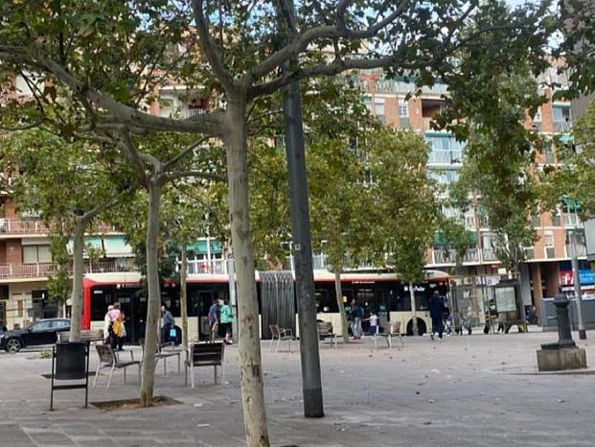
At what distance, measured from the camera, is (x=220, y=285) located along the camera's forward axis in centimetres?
3754

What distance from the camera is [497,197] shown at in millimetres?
36013

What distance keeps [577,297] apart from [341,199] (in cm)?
951

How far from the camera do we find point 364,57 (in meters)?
10.3

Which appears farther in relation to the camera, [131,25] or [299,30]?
[299,30]

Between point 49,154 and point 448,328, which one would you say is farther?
point 448,328

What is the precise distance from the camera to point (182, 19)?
36.0 ft

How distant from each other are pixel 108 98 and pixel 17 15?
1336mm

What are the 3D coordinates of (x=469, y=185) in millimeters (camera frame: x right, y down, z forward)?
(8845, -1952, 38983)

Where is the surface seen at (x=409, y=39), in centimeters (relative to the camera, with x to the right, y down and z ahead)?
(140, -230, 946)

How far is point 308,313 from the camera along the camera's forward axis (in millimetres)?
10093

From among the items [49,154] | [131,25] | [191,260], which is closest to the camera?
[131,25]

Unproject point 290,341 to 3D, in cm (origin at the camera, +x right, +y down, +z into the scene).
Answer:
(-28, 485, 3127)

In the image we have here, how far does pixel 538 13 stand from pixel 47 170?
12307 millimetres

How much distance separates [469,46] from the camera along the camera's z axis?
30.2ft

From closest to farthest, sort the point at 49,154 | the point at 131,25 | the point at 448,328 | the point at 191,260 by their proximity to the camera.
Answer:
the point at 131,25 → the point at 49,154 → the point at 448,328 → the point at 191,260

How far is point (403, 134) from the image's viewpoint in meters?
31.9

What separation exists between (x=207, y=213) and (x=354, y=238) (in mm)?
7525

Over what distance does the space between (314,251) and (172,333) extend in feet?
27.7

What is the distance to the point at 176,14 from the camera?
37.2 feet

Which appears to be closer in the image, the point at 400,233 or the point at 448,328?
the point at 400,233

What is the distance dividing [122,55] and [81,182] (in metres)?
7.13

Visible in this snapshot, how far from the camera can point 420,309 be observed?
3952cm
